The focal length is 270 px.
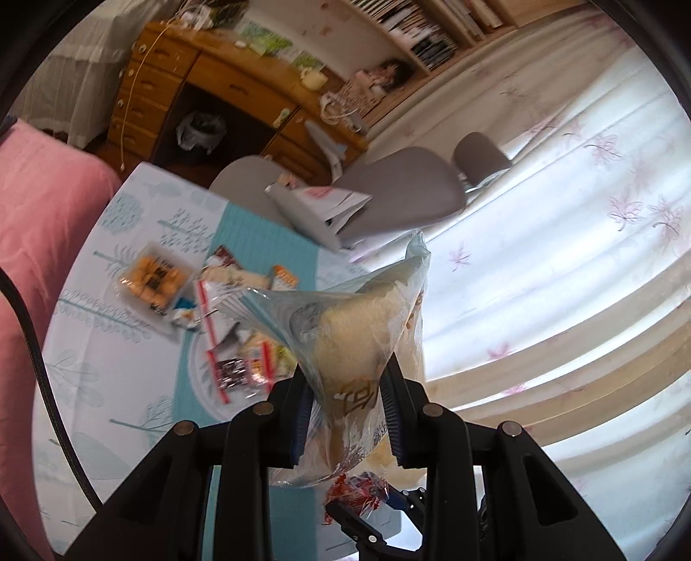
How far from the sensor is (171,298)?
0.292 metres

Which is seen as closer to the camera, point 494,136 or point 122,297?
point 122,297

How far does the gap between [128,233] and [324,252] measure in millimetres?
426

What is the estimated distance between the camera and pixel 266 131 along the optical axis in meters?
0.947

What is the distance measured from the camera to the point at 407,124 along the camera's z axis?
37.46 inches

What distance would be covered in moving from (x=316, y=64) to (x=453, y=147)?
919 millimetres

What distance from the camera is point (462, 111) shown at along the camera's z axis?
0.764 metres

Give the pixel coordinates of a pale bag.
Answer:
[354,345]

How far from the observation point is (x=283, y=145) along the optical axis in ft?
3.224

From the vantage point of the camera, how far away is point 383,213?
2.406 ft

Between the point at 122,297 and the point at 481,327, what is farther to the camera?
the point at 481,327

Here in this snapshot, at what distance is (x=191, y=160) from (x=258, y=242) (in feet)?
3.686

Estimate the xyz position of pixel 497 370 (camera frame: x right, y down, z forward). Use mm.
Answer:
(277, 141, 409)

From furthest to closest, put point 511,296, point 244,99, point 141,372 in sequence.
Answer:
point 244,99 > point 511,296 > point 141,372

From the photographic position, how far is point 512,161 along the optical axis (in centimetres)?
55.6

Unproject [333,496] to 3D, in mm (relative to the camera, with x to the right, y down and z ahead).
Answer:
(-9, 169, 174)

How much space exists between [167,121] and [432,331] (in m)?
1.348

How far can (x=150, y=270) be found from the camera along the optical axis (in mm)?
278
